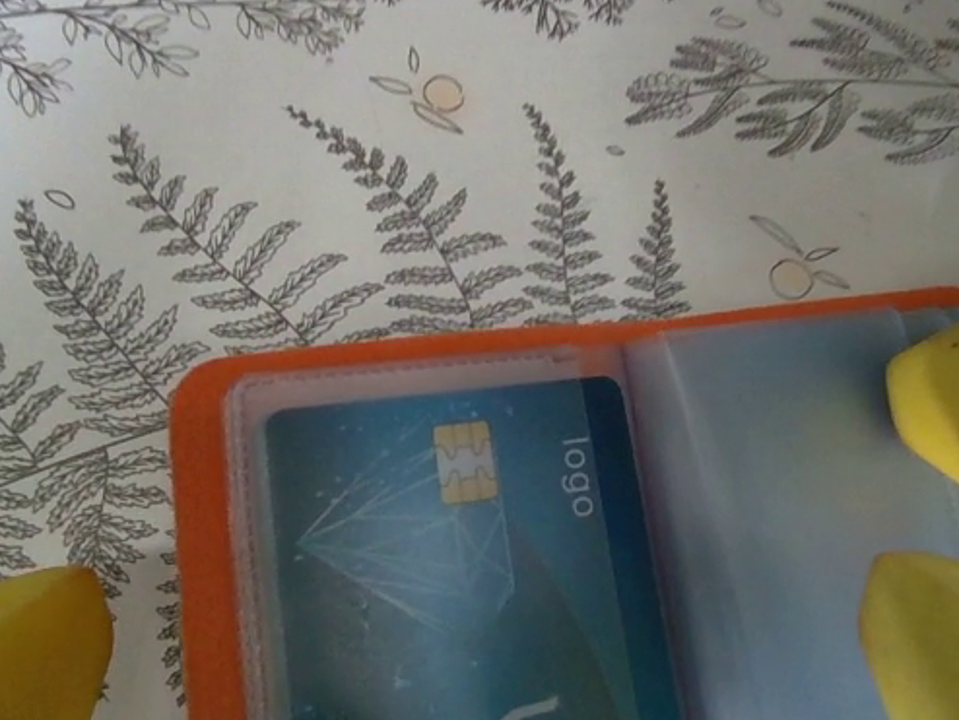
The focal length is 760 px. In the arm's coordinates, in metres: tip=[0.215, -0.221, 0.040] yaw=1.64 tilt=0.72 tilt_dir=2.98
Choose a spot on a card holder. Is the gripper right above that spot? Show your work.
Card holder: at (200, 573)
Spot straight below the gripper: (469, 591)
Offset right in the picture ≈ -0.037 m
Offset up in the picture ≈ 0.004 m
Picture right, in the arm's axes = (cos(yaw), sin(yaw)) = (cos(1.64), sin(1.64)) = (-0.069, 0.998)
Picture up, in the arm's axes = (-sin(yaw), cos(yaw)) = (-0.998, -0.069)
Move = offset right × picture right + offset up × picture up = -0.037 × (-0.069, 0.998) + 0.004 × (-0.998, -0.069) = (-0.001, -0.037) m
Goal = tip + move = (0.215, -0.221) + (-0.001, -0.037) = (0.214, -0.258) m
Distance to move = √((-0.001)² + (-0.037)²) = 0.037 m
Lined up (within 0.02 m)? 0.037 ≥ 0.02, so no
